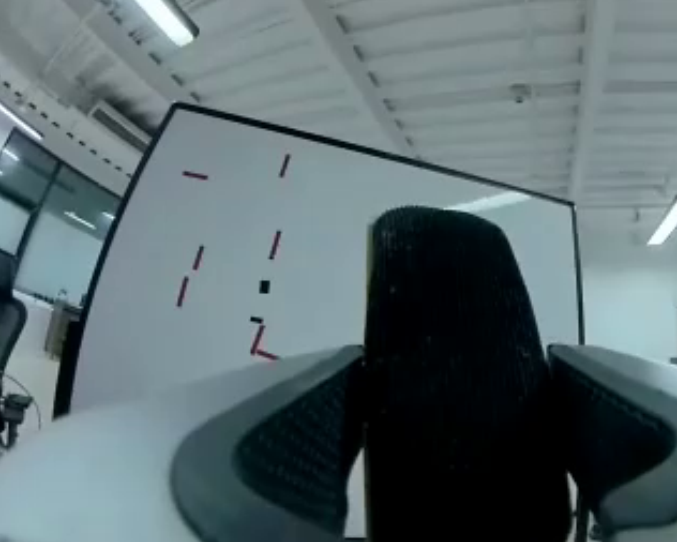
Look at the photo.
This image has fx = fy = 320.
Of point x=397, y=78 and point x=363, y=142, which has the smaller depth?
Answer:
Point x=397, y=78
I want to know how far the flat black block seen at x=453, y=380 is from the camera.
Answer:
0.10 m
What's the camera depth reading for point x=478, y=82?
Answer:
1.75 m
